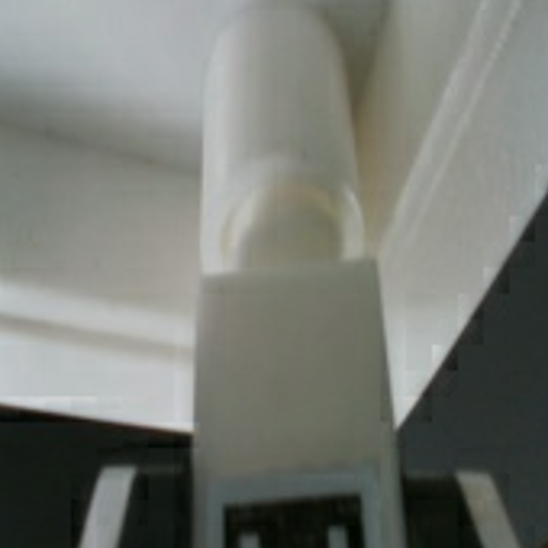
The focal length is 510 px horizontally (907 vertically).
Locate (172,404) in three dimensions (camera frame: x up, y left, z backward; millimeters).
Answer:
(-19, 26, -131)

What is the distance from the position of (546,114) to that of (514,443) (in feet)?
0.483

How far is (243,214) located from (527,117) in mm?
50

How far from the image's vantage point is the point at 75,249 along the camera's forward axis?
0.112m

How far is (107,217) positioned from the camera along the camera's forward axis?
117mm

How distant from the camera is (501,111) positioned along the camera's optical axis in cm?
8.9

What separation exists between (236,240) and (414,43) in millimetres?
41

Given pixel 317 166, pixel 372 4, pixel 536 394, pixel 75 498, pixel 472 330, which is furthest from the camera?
pixel 75 498

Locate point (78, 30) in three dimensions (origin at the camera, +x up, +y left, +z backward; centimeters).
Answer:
(2.9, 4.2, -10.7)

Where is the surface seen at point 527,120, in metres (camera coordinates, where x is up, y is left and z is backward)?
(0.015, -0.044, -0.090)

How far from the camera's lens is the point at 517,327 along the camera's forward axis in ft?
0.574

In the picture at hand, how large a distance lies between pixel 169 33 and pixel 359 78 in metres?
0.043

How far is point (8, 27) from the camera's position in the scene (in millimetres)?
106

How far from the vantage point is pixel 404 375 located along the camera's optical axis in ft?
0.430

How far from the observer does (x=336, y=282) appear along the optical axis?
0.076 meters

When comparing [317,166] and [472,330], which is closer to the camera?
[317,166]

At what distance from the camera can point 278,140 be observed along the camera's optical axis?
0.091m

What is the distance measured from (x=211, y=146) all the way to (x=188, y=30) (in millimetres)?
17

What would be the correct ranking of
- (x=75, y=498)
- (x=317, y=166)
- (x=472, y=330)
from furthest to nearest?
(x=75, y=498) → (x=472, y=330) → (x=317, y=166)

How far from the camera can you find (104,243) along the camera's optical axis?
11.4 cm

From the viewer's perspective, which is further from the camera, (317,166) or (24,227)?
(24,227)
